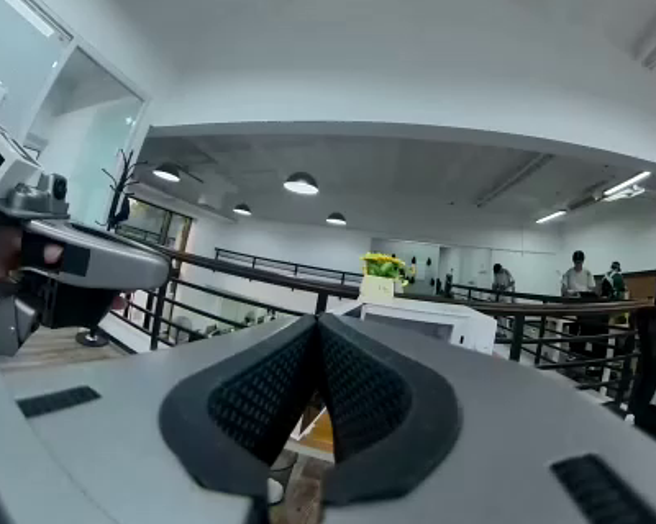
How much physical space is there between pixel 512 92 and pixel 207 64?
9.329 feet

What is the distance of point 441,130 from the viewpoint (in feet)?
4.696

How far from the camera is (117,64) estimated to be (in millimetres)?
1291

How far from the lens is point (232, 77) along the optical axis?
1.780 m

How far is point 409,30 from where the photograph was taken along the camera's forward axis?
1441 millimetres

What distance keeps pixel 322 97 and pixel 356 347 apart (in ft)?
6.401

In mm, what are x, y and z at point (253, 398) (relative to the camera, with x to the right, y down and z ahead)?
(-24, 47, 81)

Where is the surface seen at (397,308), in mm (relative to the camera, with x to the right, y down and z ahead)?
(211, 146, 762)

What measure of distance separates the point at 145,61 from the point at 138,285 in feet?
9.327

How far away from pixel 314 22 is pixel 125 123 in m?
2.078

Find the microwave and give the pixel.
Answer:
[433, 321]

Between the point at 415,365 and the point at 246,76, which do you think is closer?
the point at 415,365

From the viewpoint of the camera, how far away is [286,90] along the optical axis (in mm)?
1653

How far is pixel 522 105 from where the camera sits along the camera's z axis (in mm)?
1283

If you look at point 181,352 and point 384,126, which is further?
point 384,126

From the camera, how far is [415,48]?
4.733 ft

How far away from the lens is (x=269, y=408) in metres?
0.089

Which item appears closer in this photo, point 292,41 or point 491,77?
point 491,77
